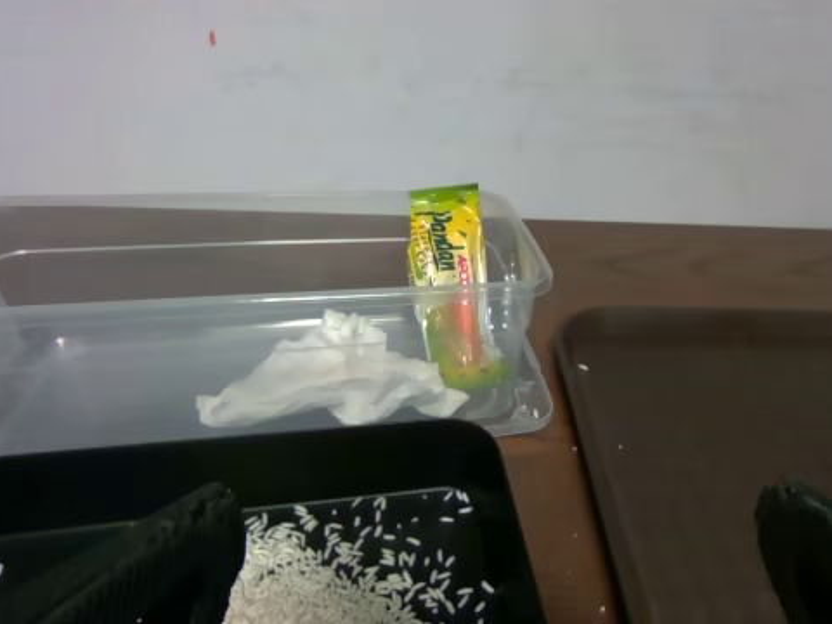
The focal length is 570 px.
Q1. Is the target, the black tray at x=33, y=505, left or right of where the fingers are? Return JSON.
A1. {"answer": "left"}

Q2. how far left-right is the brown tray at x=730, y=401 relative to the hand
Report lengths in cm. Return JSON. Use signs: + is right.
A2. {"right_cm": 15.5}

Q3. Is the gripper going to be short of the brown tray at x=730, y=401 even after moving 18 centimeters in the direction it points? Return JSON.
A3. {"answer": true}

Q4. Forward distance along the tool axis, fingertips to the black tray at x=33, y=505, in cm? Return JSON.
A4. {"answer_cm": 11.8}

